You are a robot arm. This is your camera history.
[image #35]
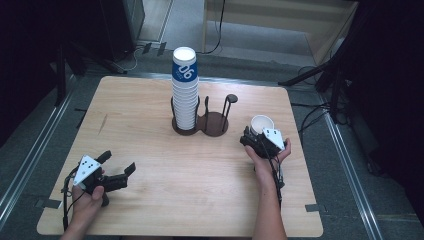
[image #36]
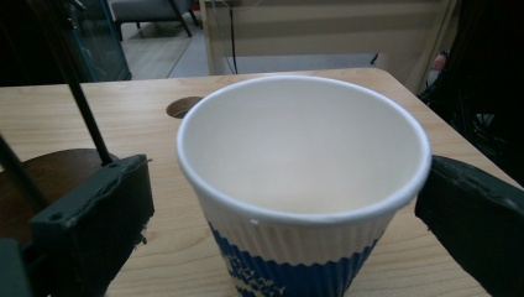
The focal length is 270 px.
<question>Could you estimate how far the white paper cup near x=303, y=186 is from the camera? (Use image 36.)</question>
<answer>130 mm</answer>
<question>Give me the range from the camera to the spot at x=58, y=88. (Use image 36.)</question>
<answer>345 mm</answer>
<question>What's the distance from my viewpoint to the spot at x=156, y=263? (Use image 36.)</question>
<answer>148 mm</answer>
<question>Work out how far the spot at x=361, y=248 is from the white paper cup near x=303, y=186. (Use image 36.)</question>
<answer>65 mm</answer>
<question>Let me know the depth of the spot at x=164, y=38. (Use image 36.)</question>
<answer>2894 mm</answer>
